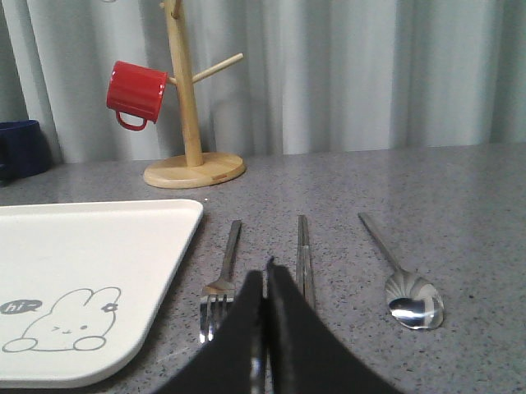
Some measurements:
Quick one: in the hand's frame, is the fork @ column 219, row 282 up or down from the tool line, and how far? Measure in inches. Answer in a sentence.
The gripper's vertical error to the fork @ column 219, row 282, expressed in its own frame, is 3.9in down.
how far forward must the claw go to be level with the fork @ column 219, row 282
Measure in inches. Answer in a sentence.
The approach-axis offset between the TCP and the fork @ column 219, row 282 is 6.1in.
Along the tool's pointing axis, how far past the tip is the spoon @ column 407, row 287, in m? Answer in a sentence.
In the pointing direction, the distance still to close between the jaws and the spoon @ column 407, row 287 is 0.152m.
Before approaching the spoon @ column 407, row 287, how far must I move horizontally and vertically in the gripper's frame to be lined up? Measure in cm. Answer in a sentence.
The sideways and vertical offset from the gripper's axis to the spoon @ column 407, row 287 is 10.2cm to the right and 10.0cm down.
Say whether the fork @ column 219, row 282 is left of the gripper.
Yes.
